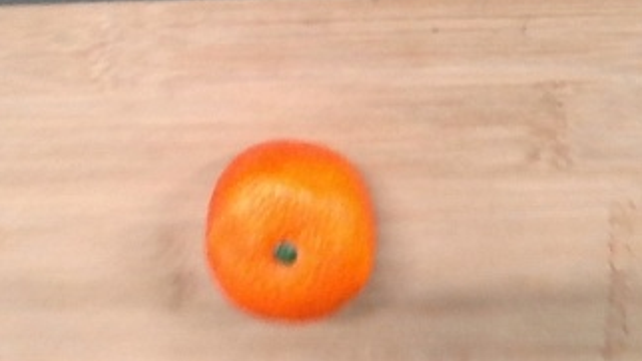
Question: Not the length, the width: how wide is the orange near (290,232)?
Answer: 6.2 centimeters

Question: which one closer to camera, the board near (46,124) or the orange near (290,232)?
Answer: the orange

